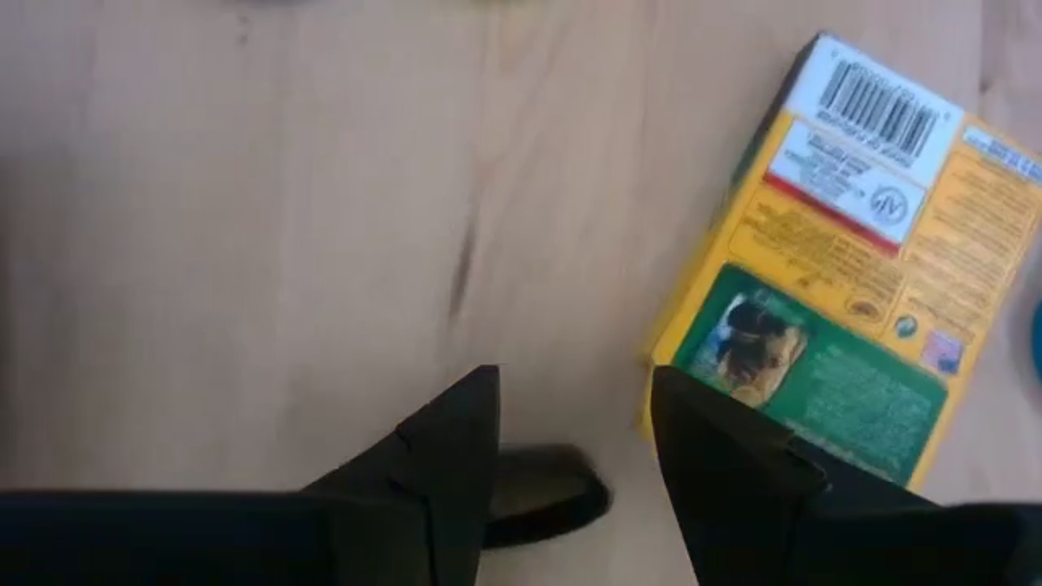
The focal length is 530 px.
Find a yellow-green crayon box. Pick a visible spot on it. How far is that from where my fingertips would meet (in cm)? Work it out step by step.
Where the fingertips would meet: at (574, 390), depth ≈ 11.0 cm
Yellow-green crayon box: at (831, 316), depth ≈ 12.5 cm
Forward = object depth - fingertip depth = 12.5 - 11.0 = 1.5 cm
Right of the fingertips ≈ 6.3 cm
Down from the fingertips ≈ -1.5 cm
Distance = √(forward² + right² + down²) = √(1.5² + 6.3² + (-1.5)²) = 6.6 cm
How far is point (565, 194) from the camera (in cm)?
13.5
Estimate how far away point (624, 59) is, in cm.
13.9
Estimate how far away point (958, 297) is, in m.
0.128
